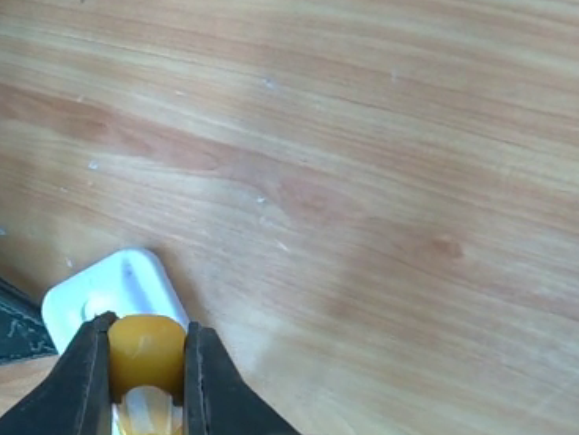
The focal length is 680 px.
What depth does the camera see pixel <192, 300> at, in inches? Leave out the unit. 9.8
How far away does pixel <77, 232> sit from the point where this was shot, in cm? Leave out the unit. 26.0
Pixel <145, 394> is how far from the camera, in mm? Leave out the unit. 125
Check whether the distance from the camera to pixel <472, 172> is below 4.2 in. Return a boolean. false
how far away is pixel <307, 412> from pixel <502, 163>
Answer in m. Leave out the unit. 0.103
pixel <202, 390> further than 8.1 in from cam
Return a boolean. false
